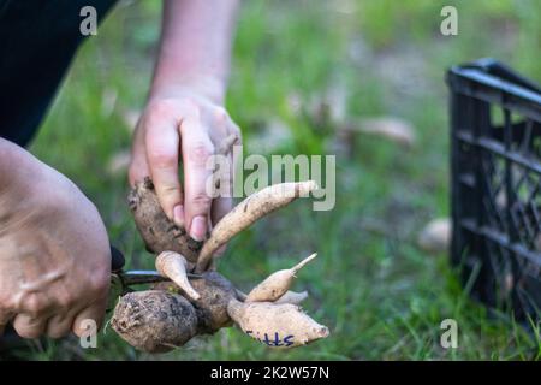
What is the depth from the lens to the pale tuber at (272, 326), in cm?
111.5
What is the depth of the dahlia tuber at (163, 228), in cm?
120.2
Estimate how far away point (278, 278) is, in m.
1.14
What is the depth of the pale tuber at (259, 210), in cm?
115.6
